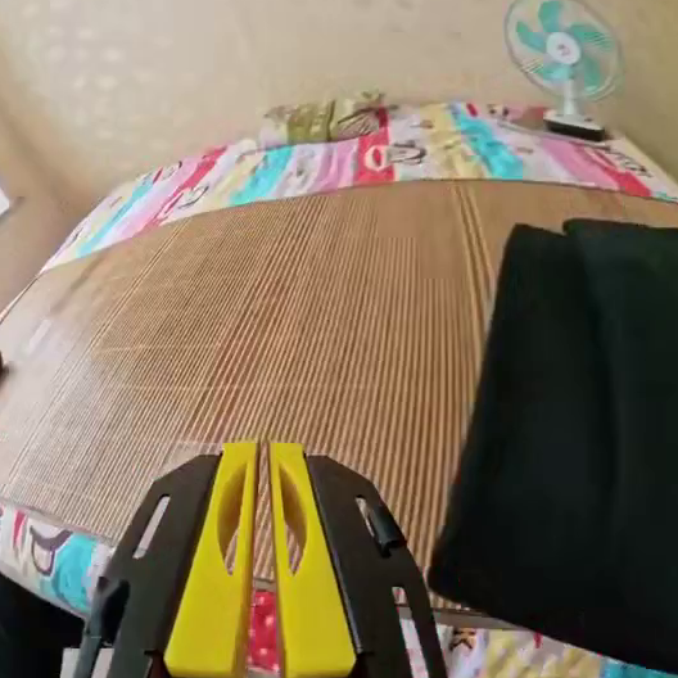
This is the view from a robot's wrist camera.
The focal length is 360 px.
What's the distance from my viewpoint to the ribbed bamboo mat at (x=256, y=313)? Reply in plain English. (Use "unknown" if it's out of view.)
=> Roughly 55.0 cm from the viewpoint.
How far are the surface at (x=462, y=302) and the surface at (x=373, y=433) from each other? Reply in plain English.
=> roughly 23.1 cm
